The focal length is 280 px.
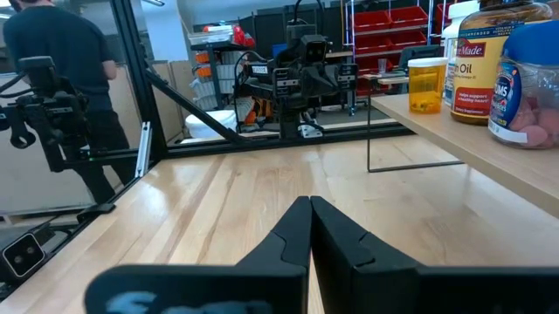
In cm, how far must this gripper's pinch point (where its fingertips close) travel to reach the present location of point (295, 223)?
3.0

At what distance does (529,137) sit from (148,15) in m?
4.746

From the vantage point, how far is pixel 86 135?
77.7 cm

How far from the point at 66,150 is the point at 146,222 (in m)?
0.486

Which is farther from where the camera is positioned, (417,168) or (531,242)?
(417,168)

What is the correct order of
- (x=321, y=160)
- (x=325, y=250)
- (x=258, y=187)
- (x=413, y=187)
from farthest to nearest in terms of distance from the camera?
(x=321, y=160) → (x=258, y=187) → (x=413, y=187) → (x=325, y=250)

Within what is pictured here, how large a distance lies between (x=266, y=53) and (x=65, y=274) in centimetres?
402.1

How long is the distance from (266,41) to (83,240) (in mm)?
3980

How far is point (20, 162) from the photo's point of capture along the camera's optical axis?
2.034 metres

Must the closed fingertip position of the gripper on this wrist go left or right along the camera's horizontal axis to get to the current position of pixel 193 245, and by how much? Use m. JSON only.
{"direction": "left", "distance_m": 0.132}

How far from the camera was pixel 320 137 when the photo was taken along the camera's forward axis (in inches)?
29.19

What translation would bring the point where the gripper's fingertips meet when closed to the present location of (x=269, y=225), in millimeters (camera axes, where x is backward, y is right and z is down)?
(-312, -28, 81)

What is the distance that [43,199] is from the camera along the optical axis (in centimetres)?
214.0

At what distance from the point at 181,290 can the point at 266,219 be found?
1.341 ft

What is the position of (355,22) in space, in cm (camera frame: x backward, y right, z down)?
(-391.8, 104.5, -189.9)

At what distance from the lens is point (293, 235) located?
0.237 ft

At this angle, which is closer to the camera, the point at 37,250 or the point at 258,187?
the point at 37,250

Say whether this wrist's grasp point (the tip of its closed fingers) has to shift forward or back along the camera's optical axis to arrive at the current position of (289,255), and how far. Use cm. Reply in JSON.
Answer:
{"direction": "back", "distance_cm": 4.8}

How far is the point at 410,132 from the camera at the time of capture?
2.430ft

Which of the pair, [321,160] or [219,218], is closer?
[219,218]

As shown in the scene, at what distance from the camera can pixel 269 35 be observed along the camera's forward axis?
13.039ft

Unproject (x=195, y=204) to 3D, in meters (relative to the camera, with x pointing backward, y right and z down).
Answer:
(-0.504, -0.153, 0.083)

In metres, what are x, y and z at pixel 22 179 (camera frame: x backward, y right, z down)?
(-2.069, -1.913, 0.155)

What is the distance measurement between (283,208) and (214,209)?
0.118 metres

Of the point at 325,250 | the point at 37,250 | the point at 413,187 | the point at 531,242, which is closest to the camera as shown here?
the point at 325,250

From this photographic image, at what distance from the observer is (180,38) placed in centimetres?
395.4

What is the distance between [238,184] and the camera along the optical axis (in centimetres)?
56.8
